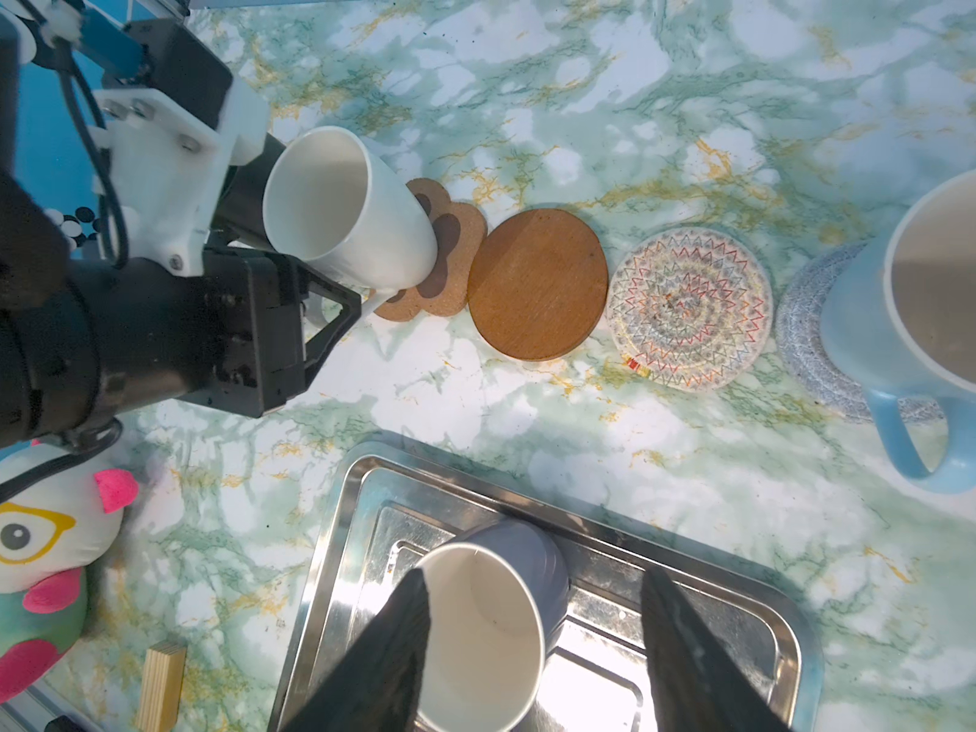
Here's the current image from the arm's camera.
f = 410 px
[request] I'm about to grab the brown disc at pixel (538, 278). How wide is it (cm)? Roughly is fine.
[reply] 11 cm.
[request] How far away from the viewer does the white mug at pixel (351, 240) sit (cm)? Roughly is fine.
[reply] 24 cm.
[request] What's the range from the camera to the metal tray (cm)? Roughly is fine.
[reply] 32 cm.
